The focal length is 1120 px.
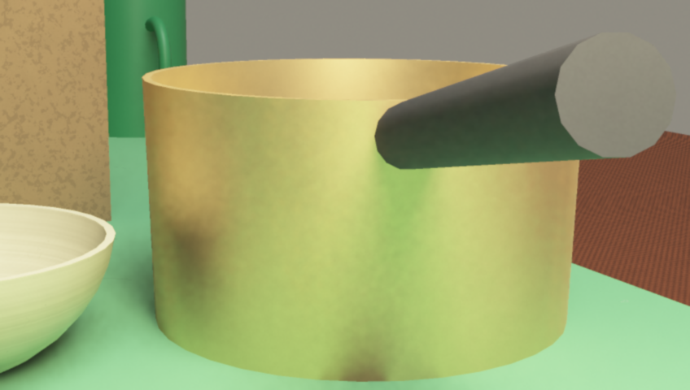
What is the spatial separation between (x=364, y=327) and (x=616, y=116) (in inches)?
7.59

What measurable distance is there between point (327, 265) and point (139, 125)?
22.49 inches

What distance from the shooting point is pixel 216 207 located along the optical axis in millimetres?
381

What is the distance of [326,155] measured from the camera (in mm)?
361

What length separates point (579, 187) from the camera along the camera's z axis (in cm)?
463.9

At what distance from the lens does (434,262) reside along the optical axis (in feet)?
1.217

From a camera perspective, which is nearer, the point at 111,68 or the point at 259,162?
the point at 259,162

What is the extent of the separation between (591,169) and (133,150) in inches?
173.15

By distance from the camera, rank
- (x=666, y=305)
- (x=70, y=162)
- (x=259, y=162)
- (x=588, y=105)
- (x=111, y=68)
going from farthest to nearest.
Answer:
(x=111, y=68) > (x=70, y=162) > (x=666, y=305) > (x=259, y=162) > (x=588, y=105)

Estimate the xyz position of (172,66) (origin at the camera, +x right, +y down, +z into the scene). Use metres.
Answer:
(-0.141, -0.105, 0.919)

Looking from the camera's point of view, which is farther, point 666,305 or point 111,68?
point 111,68

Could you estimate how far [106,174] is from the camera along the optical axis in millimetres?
607

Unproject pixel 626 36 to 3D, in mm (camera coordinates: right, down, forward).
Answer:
(48, -27, 193)

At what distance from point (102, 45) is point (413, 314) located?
29.2 cm

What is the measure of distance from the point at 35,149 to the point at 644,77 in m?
0.443

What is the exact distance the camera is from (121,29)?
2.936 ft

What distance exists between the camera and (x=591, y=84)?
0.192m

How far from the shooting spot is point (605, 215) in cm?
410.4

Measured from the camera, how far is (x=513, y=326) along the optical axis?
0.392 metres

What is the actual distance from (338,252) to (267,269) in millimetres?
26

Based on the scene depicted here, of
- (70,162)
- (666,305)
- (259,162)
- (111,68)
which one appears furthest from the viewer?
(111,68)

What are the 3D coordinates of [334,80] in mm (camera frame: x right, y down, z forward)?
(-5, -53, 520)

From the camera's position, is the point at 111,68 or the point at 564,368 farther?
the point at 111,68
